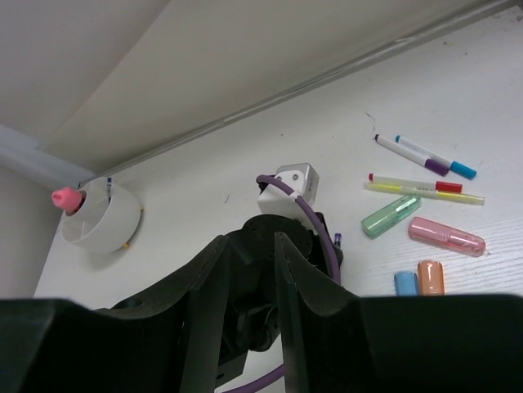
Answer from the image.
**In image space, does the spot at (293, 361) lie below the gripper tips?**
yes

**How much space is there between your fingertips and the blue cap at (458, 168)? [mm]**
~387 millimetres

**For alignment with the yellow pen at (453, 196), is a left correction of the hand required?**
no

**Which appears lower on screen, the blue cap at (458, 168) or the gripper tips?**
the gripper tips

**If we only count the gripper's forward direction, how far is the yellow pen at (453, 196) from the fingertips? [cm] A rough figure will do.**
~19 centimetres

